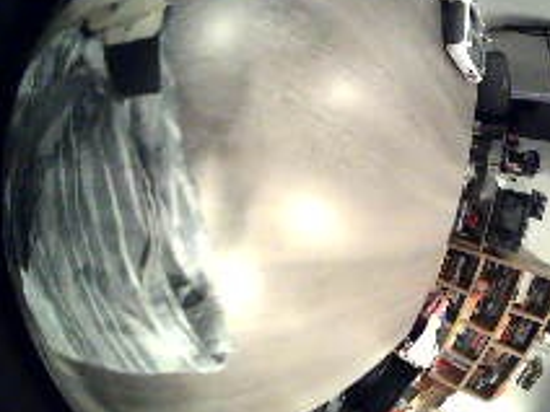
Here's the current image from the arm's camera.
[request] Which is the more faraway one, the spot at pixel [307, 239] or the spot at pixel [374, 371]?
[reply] The spot at pixel [374, 371]
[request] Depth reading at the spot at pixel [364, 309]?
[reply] Approximately 0.243 m
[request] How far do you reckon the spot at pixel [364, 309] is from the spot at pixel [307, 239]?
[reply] Approximately 0.170 m
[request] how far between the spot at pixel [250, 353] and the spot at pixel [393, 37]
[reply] Approximately 0.375 m
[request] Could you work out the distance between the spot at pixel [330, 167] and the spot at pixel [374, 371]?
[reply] Approximately 2.226 m
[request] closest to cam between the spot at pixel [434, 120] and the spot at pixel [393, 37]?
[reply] The spot at pixel [393, 37]
